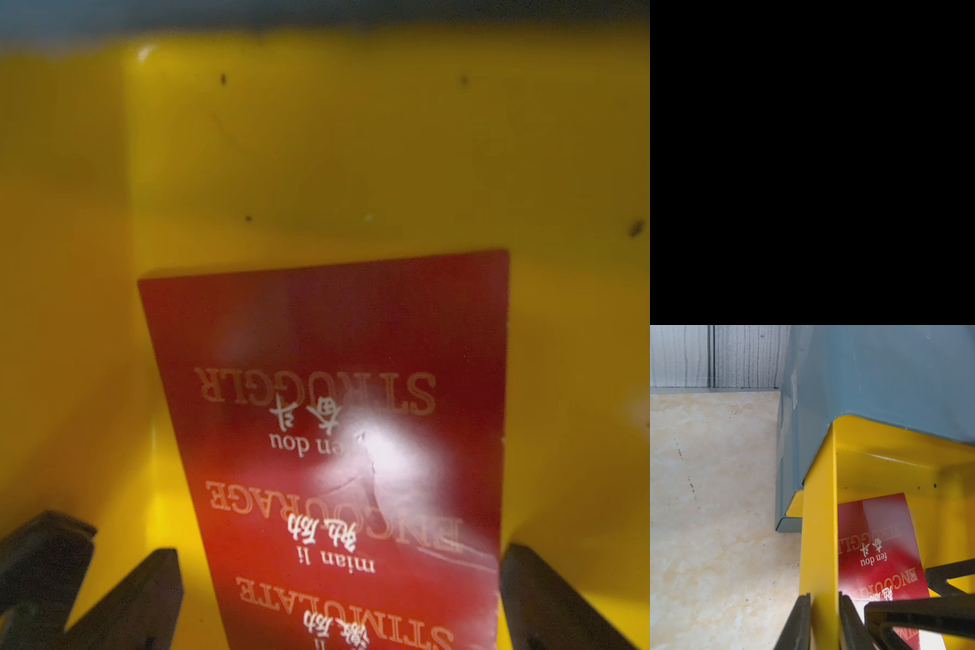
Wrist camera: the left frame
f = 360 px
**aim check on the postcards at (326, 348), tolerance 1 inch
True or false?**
False.

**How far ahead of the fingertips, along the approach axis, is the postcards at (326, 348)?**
0.5 inches.

